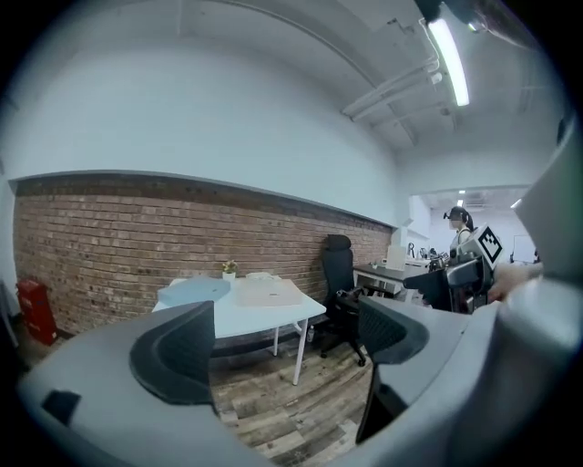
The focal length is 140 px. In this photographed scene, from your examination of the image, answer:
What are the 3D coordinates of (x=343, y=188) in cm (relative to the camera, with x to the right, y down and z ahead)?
(60.6, -49.2, 137.2)

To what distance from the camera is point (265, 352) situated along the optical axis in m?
1.051

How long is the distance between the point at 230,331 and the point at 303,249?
3.208ft

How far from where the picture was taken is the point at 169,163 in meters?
0.625

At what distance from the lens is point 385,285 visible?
2210 millimetres

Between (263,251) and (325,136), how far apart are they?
4.320 feet

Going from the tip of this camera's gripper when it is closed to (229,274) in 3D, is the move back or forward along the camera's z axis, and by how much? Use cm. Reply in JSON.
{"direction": "forward", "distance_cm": 76.5}

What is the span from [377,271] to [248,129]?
1.944 metres

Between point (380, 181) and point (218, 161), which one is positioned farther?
point (380, 181)

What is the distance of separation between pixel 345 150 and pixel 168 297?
78.45 inches

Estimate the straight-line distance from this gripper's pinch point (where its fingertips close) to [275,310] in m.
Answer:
0.581

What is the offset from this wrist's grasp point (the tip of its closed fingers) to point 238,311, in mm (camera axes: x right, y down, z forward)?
(-229, 296, 445)

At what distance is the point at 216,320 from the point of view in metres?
0.460

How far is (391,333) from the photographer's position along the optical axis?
2.48 inches

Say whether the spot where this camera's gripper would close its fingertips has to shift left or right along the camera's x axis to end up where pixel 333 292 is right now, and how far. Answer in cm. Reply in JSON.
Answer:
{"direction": "right", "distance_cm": 42.9}

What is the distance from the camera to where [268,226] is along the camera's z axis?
111.6 centimetres

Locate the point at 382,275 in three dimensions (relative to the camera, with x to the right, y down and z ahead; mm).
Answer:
(1053, 463, 1318)

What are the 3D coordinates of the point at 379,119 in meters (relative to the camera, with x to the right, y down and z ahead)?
(1.536, -1.909, 1.643)

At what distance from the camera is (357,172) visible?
151.1cm

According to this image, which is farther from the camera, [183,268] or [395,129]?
[395,129]

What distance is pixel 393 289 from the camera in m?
2.222

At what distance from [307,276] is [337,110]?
2.045m

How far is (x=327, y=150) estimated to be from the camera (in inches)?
49.27

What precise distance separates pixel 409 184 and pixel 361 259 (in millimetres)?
1904

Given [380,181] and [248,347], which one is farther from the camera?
[380,181]

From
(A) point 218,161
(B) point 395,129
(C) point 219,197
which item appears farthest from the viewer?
(B) point 395,129

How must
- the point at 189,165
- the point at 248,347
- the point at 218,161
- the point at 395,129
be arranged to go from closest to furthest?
the point at 189,165
the point at 218,161
the point at 248,347
the point at 395,129
